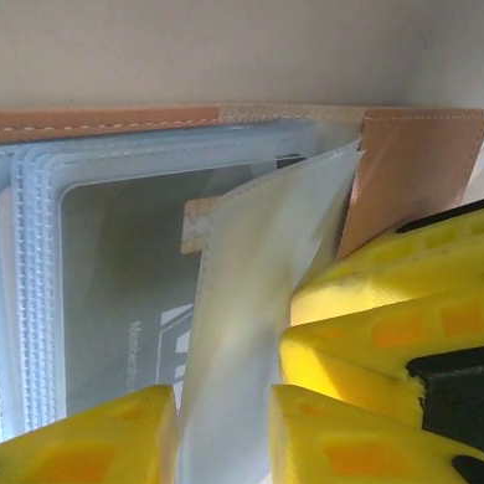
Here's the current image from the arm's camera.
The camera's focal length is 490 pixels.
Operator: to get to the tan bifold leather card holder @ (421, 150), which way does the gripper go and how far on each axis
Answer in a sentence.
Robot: Seen from the gripper's frame, the fingertips reach the tan bifold leather card holder @ (421, 150) by moving 5.8 cm right, 3.1 cm up and 6.8 cm forward.
